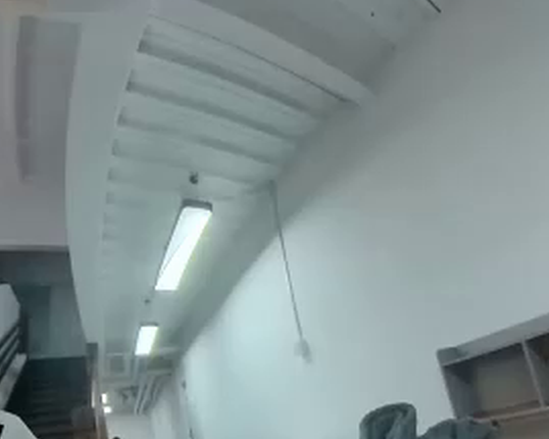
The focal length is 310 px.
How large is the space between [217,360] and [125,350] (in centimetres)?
238.9

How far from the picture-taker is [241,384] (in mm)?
2498

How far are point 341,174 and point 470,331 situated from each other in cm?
112.2

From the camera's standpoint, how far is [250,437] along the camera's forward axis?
230.6 centimetres

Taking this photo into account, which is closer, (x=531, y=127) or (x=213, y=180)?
(x=531, y=127)

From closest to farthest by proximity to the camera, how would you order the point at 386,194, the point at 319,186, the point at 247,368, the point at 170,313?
the point at 386,194 < the point at 319,186 < the point at 247,368 < the point at 170,313

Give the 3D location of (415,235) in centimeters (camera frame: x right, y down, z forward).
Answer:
(56.9, 4.5, 121.1)

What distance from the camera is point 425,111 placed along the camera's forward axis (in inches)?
52.36

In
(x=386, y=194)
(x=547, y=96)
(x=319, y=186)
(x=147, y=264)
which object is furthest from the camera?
(x=147, y=264)

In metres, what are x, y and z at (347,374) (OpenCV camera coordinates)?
(0.328, 0.765, 1.395)

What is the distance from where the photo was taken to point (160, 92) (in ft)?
6.024

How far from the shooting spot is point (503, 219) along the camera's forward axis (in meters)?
0.880

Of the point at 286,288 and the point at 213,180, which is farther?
the point at 213,180

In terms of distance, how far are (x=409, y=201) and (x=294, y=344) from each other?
112.0 cm

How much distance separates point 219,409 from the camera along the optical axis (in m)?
2.956

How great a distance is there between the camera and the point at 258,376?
225.4cm

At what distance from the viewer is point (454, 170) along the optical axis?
1.116m

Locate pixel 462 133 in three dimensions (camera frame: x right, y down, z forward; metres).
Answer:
(0.704, -0.392, 1.125)

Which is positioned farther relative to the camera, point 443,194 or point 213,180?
point 213,180

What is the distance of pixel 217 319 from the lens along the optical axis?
314.0 centimetres

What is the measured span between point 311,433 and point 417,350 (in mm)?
1007

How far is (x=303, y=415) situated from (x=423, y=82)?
196.6 cm

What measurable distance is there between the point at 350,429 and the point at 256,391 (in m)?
1.115
